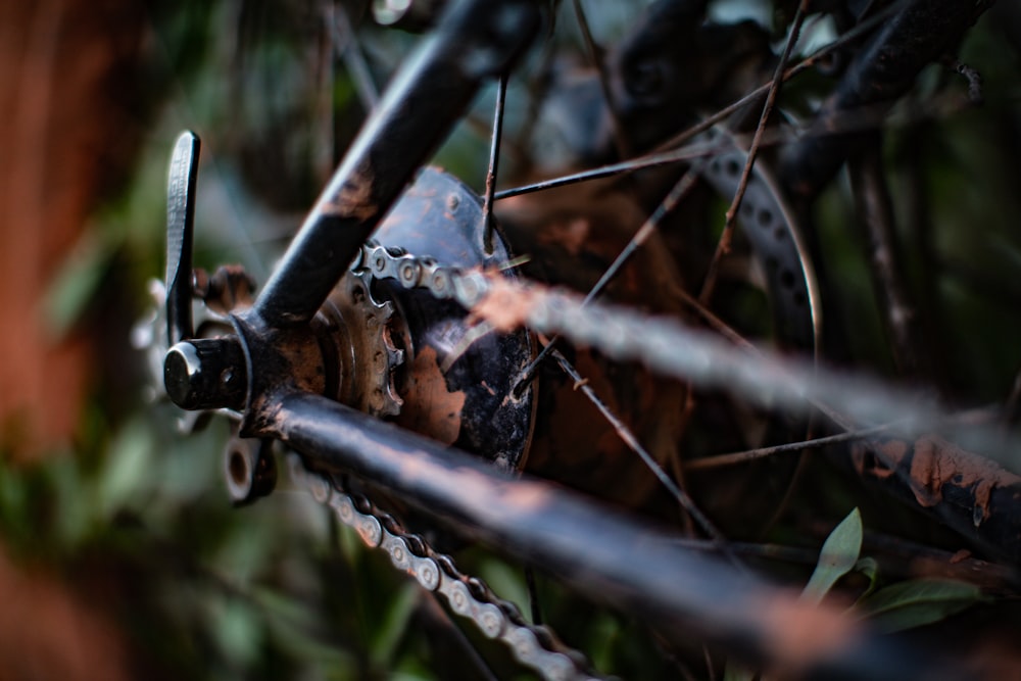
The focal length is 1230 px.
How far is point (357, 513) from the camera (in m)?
0.510
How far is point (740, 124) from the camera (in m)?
0.578
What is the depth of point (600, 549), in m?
0.374
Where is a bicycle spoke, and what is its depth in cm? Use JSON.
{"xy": [623, 259], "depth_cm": 50.4}
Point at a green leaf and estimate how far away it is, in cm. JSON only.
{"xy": [918, 602], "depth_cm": 48.8}
